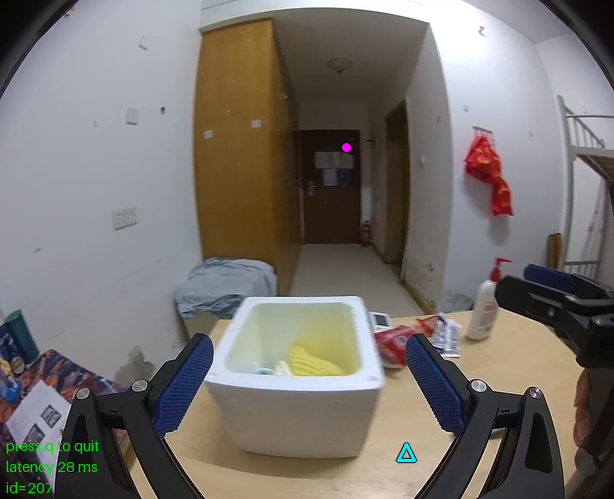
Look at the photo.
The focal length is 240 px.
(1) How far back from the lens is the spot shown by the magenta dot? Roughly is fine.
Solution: 3.7 m
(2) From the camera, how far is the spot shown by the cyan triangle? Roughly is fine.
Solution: 0.2 m
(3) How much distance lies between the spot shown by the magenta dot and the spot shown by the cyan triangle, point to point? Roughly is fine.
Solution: 4.2 m
